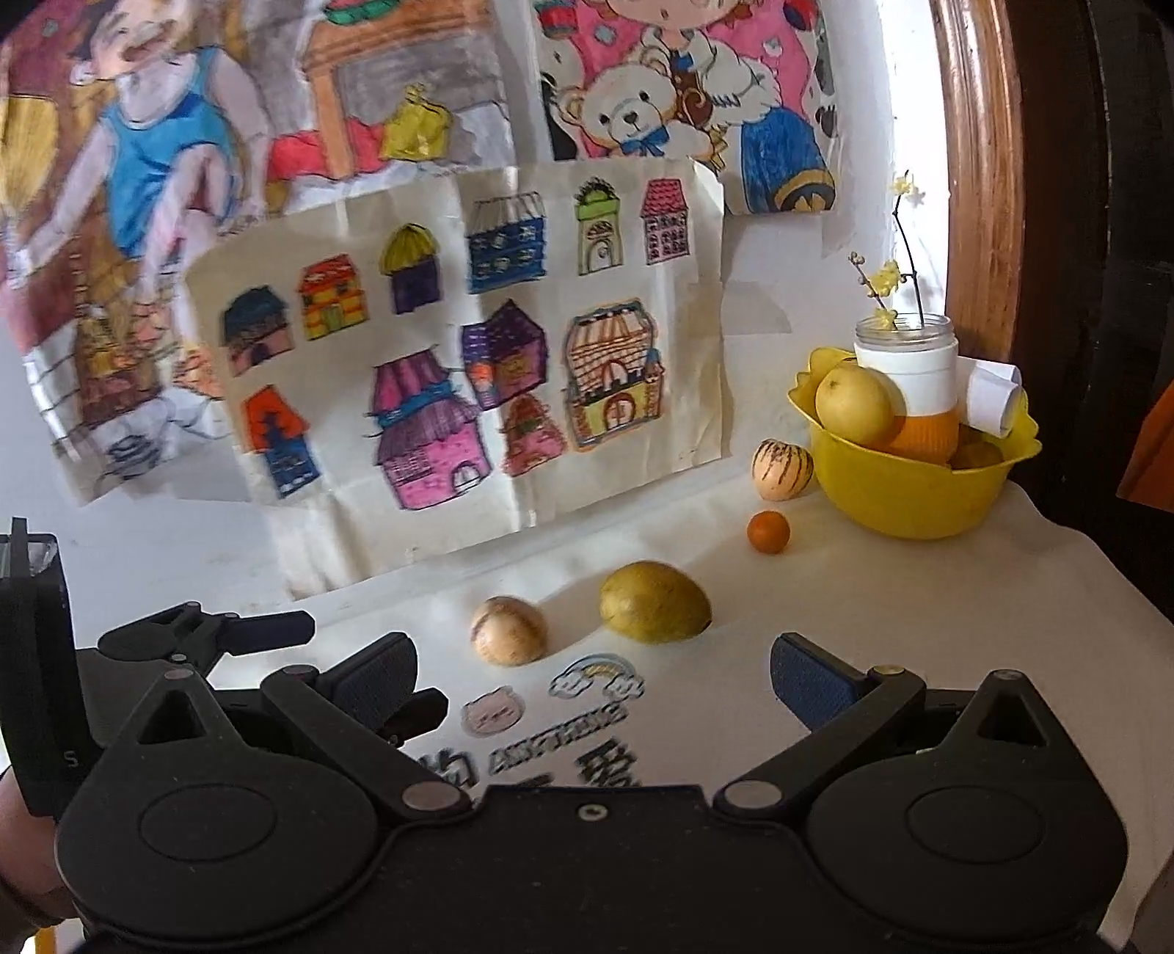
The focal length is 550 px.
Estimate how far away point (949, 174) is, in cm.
33.8
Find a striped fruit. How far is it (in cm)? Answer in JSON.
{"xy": [784, 468], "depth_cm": 43.3}
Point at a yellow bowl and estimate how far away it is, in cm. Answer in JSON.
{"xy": [890, 494], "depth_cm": 34.9}
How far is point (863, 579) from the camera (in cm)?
36.7
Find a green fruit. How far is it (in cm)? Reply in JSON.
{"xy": [650, 601], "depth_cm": 33.0}
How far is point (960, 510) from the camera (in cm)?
33.9
